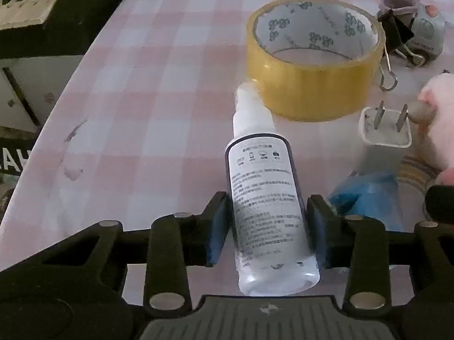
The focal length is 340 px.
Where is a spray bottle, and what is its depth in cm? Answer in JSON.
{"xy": [275, 259], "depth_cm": 11.7}
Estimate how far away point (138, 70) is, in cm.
24.1
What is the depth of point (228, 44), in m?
0.264
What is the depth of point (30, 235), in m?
0.151
